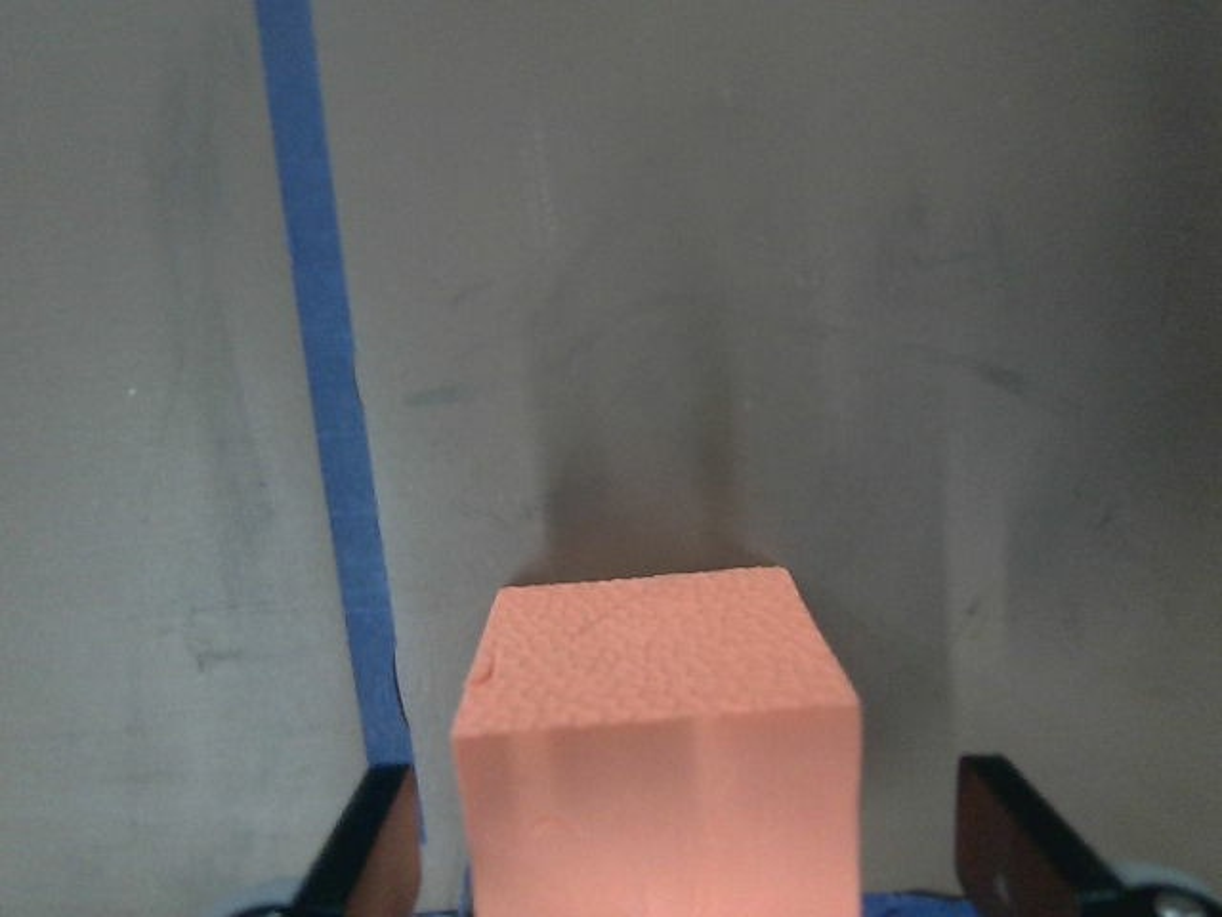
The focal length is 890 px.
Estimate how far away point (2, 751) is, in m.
0.192
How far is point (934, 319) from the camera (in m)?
0.172
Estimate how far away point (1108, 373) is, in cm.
17.4
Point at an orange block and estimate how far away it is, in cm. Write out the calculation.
Position in the image: (659, 726)
Edge pixels: (453, 742), (860, 742)
Size in pixels = 860 - 453 = 407 px
Actual size ~ 5.8 cm
Distance = focal length * actual size / size in pixels = 890 * 5.8 / 407 = 12.7 cm
